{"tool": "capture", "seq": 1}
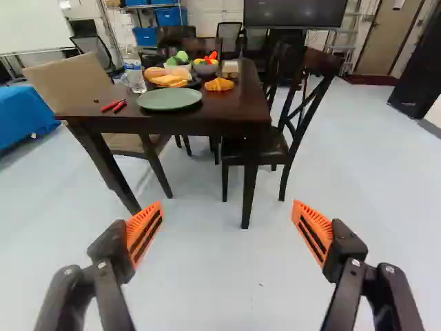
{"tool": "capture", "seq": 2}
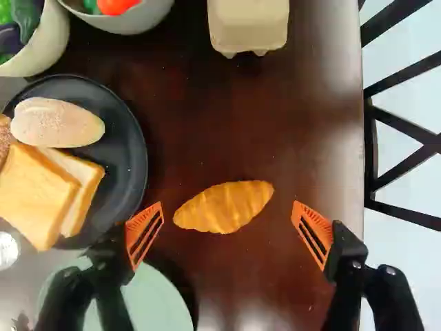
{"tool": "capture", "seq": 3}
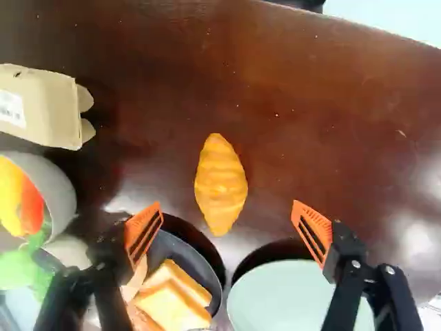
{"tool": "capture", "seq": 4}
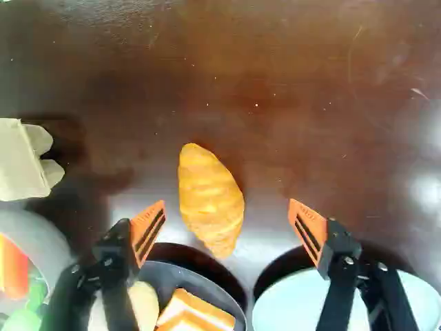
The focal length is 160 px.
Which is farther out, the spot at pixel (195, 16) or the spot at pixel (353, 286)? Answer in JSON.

{"estimate": "spot at pixel (195, 16)"}

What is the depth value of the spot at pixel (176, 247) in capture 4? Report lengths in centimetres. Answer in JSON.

{"estimate_cm": 23.9}

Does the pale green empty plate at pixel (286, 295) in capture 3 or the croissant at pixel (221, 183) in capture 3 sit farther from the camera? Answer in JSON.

{"estimate": "pale green empty plate"}

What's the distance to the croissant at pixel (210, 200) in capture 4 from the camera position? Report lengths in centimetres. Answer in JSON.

{"estimate_cm": 15.2}

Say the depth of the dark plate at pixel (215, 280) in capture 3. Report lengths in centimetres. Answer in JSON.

{"estimate_cm": 28.0}

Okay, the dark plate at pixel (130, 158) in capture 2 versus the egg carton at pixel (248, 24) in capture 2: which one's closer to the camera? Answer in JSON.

{"estimate": "egg carton"}

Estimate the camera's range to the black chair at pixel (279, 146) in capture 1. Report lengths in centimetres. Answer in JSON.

{"estimate_cm": 95.5}

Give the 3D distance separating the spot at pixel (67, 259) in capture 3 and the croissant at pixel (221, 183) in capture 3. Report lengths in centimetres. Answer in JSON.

{"estimate_cm": 31.9}

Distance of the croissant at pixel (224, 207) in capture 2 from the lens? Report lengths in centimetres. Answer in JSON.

{"estimate_cm": 20.1}

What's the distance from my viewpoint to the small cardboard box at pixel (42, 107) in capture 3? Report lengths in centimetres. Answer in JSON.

{"estimate_cm": 18.0}

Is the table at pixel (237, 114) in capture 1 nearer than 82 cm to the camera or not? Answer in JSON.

{"estimate": true}

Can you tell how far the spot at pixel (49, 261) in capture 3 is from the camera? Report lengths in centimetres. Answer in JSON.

{"estimate_cm": 26.3}

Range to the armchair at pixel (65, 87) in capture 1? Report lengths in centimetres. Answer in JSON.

{"estimate_cm": 85.4}

